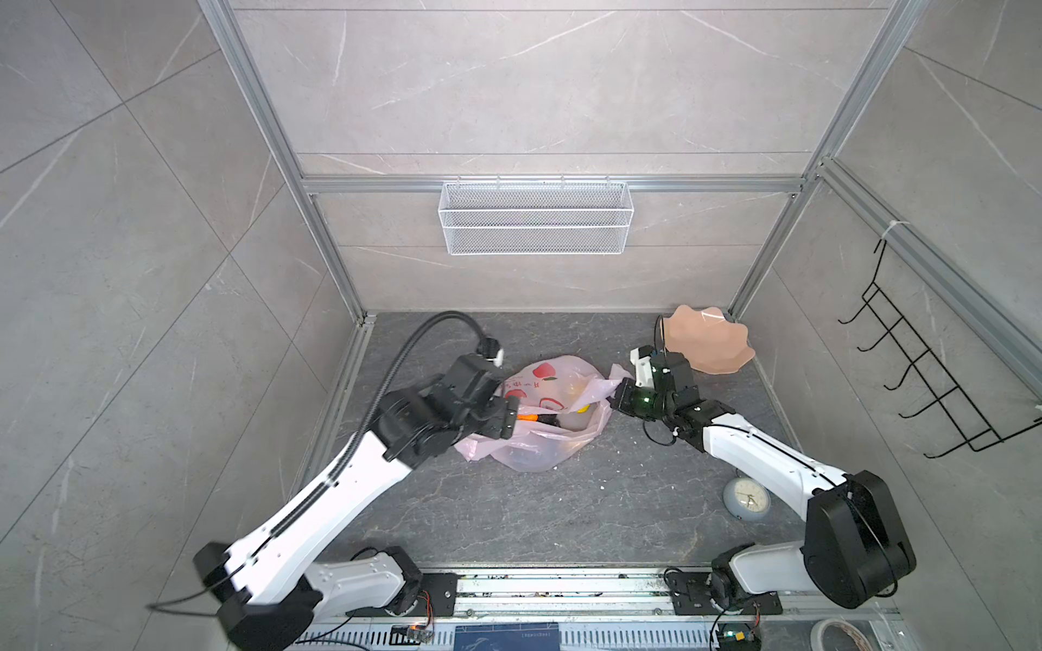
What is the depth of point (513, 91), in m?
0.794
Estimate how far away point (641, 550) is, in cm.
80.6
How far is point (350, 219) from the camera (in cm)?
101.8
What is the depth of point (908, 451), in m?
0.719
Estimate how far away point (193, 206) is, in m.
0.662
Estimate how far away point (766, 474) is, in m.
0.517
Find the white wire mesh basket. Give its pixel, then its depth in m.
(587, 224), 0.951 m
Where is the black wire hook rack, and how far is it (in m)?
(945, 390), 0.647 m
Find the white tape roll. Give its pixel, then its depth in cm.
(818, 630), 70.2 cm
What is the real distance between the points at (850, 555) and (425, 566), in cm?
70.4
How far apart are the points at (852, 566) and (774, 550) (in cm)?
16.2
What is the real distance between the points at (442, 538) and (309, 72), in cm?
96.7
